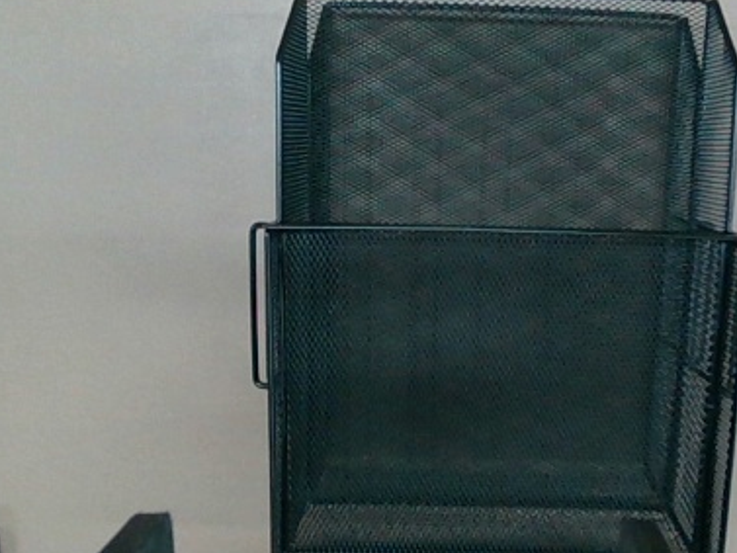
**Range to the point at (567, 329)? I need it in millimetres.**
527

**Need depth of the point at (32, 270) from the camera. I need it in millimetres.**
563

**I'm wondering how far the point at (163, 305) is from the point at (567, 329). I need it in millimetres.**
288

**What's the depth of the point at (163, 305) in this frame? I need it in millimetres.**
558

